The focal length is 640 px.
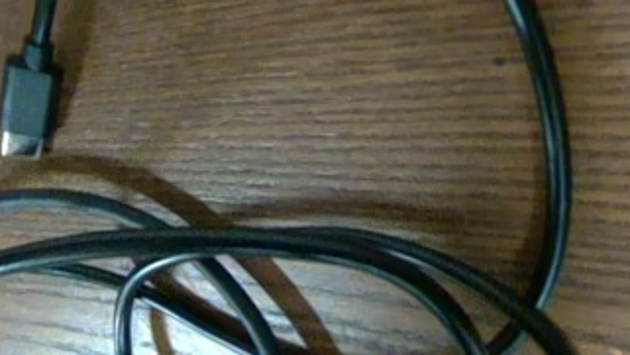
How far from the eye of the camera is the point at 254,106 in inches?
4.40

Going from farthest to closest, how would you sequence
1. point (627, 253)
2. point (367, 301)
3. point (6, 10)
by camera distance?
point (6, 10), point (367, 301), point (627, 253)

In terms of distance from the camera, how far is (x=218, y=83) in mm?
114

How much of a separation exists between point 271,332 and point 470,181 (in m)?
0.046

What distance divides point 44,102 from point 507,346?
99 millimetres

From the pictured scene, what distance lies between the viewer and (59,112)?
5.27 inches

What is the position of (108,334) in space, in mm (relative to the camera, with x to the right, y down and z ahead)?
(-47, 36, 143)

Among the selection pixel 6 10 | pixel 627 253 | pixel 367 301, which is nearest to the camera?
pixel 627 253

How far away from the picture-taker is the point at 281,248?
0.108m

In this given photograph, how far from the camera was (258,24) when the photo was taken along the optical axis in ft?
0.354

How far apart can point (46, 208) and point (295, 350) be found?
0.221 ft

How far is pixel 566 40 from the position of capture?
0.286ft

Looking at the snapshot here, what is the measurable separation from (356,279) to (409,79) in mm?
35

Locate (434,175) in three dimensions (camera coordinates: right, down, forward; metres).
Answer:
(0.018, 0.000, 0.099)

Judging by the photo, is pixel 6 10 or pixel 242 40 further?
pixel 6 10

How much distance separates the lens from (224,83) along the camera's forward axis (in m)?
0.114

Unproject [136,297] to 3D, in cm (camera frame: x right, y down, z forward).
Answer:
(-3.8, 2.5, 13.1)

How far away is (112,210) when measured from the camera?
0.131m

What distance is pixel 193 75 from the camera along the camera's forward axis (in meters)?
0.116

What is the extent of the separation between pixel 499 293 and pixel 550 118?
2.6 centimetres

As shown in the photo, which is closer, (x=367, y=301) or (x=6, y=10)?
(x=367, y=301)

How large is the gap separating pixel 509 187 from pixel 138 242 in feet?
0.228
